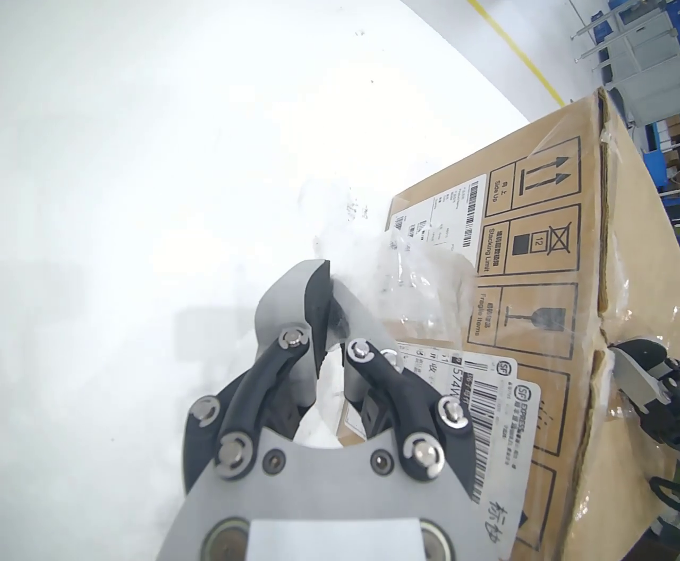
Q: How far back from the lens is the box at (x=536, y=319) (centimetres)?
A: About 11.4 centimetres.
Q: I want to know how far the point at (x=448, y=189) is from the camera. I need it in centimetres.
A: Estimated at 18.5 centimetres.
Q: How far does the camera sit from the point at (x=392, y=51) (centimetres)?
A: Roughly 27.0 centimetres from the viewpoint.
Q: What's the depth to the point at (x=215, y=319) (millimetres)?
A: It's about 181 millimetres away.
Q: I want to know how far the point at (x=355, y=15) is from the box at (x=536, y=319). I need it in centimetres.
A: Close to 33.6 centimetres.
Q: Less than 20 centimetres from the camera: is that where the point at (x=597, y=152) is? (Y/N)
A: Y.
